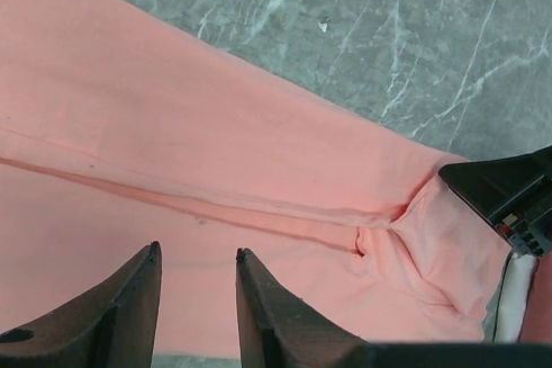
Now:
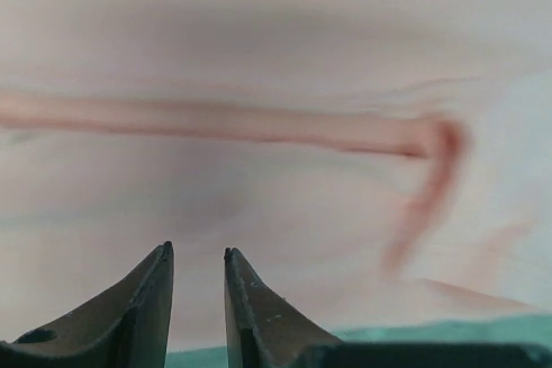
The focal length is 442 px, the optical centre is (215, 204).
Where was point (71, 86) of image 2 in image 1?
[224, 200]
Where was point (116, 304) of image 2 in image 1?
on the gripper
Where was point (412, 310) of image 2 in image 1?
hidden
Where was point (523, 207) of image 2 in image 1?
[419, 296]
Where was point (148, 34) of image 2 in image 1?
[259, 181]
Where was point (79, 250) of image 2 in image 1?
[206, 287]
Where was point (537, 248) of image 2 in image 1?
[429, 325]
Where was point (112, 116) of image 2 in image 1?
[237, 217]
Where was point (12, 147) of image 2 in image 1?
[193, 226]
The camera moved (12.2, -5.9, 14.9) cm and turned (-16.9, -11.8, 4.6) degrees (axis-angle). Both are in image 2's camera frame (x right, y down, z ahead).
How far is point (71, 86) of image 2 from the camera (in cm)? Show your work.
Same point in image 1: (224, 200)
Lens distortion: small
Without the rotation = (224, 200) rotated by (16.9, 11.8, -4.6) degrees = (314, 58)
Disparity in x = 314 - 71 = 243 px
Pixels from centre = 314 - 215 = 99 px
Depth = (focal length * move right - pixels from centre * move ahead) / disparity = (442 * 12.2 - 99 * 14.9) / 243 = (5392.4 - 1475.1) / 243 = 3917.3 / 243 = 16.1 cm
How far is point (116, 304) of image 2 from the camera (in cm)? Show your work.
Same point in image 1: it moves with the camera, so can't triangulate
Estimated depth: about 9.4 cm
